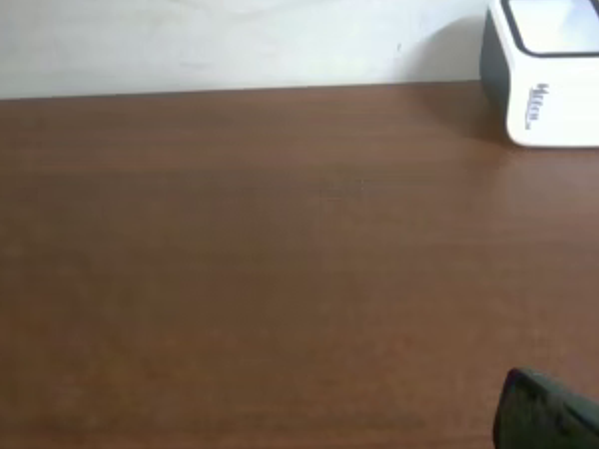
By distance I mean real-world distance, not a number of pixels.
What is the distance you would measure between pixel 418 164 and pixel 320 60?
0.17 meters

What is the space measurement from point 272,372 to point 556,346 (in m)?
0.14

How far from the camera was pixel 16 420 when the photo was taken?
0.970 ft

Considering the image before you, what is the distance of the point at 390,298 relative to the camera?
15.00 inches

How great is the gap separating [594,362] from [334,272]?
0.445 ft

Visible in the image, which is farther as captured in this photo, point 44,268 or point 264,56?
point 264,56

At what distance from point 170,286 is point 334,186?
0.501ft

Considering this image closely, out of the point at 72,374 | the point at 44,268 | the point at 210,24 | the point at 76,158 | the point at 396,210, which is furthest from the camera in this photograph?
the point at 210,24

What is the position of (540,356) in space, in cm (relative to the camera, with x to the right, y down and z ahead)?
(11.6, 6.4, 35.1)

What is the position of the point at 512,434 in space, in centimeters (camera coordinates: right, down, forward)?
(2.9, 2.9, 10.0)

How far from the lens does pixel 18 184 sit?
46.8 cm

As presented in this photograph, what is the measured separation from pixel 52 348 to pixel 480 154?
1.130 feet

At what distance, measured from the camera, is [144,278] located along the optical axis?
38.6cm

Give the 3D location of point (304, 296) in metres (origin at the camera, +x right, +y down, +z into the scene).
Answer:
(0.001, 0.040, 0.379)

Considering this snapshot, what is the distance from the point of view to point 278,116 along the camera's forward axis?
57.2cm

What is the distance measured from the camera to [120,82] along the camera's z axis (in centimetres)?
61.1

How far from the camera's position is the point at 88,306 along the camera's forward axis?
36.3 centimetres

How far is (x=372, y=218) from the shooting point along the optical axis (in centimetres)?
44.7

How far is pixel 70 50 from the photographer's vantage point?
0.59 m

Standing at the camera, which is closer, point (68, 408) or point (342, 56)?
point (68, 408)

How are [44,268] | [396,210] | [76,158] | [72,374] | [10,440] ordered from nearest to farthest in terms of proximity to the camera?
[10,440] → [72,374] → [44,268] → [396,210] → [76,158]

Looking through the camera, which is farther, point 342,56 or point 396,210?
point 342,56

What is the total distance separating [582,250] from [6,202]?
382 millimetres
